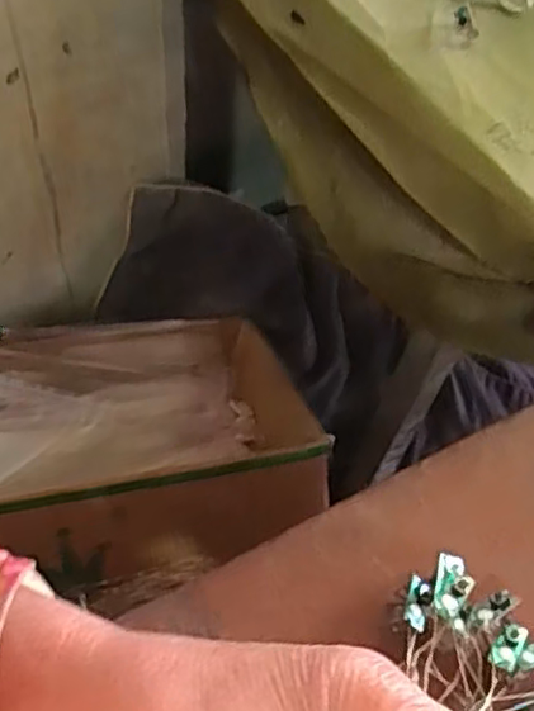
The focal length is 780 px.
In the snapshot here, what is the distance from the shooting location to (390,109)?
0.485 m

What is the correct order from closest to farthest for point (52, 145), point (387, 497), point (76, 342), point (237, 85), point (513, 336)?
point (387, 497), point (513, 336), point (52, 145), point (76, 342), point (237, 85)

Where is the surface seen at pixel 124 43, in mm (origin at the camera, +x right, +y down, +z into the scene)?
(-128, -281, 683)

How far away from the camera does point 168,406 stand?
88.6cm

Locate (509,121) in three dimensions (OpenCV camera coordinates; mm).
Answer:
(141, -137, 457)

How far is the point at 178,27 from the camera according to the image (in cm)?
68.9

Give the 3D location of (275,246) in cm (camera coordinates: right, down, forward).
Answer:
(0.9, -12.1, 85.2)

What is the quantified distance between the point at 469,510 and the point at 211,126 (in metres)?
0.916

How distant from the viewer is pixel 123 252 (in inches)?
34.14

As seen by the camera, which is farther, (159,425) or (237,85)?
(237,85)

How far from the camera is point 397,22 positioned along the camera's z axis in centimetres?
50.1

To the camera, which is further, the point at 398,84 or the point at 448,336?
the point at 448,336

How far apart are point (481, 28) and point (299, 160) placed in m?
0.195

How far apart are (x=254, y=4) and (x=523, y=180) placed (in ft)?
0.812

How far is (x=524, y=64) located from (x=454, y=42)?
0.149 ft

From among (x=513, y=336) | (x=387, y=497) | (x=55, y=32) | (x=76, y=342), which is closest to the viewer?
(x=387, y=497)

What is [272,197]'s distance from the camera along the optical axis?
132.9 centimetres

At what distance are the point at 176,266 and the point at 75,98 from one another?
23.2 centimetres

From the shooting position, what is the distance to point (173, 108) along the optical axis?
2.553 feet

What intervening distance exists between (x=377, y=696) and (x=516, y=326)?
35.9cm

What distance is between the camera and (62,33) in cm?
64.7

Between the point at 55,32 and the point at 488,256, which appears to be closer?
the point at 488,256

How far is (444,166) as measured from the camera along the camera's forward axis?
0.442 metres
